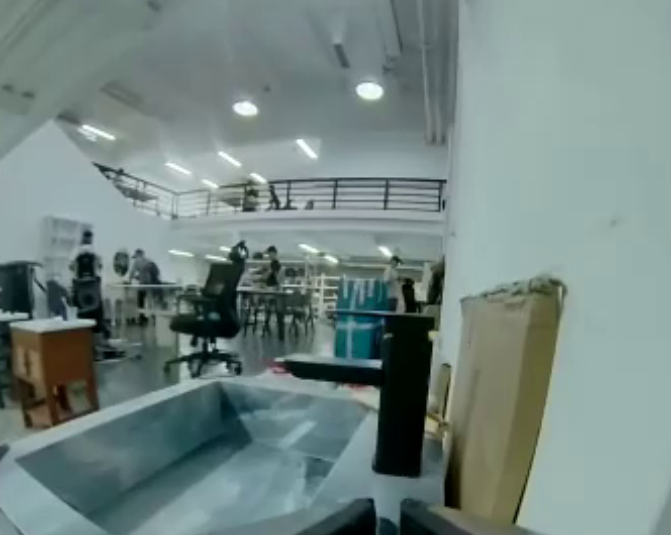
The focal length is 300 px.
Question: The sink basin at <188, 451> — depth (centimeters)? Tell me briefly.
Answer: Roughly 47.9cm from the viewpoint.

Question: Could you estimate how much farther the surface at <374, 475> is from the camera than the surface at <579, 378> (centimeters)? Tell me briefly.
Answer: 15.6cm farther.

Question: camera to the surface at <574, 459> distance pls
(in centimeters) Tell me briefly.
Answer: It's about 8.1cm away.

